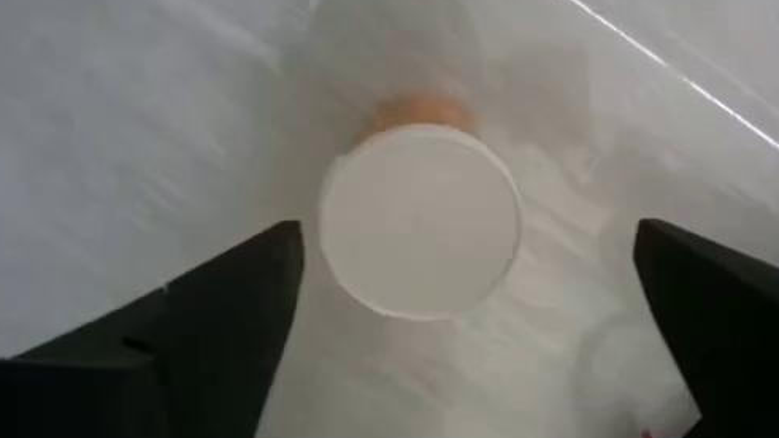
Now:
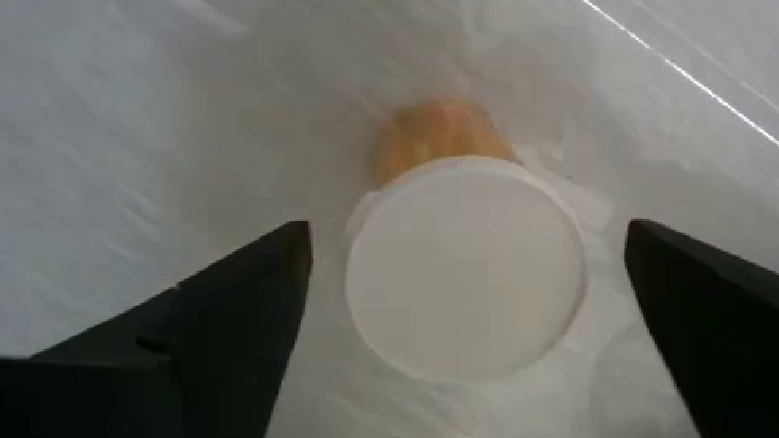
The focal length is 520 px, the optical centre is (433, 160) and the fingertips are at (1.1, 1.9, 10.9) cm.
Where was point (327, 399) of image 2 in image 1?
[330, 372]
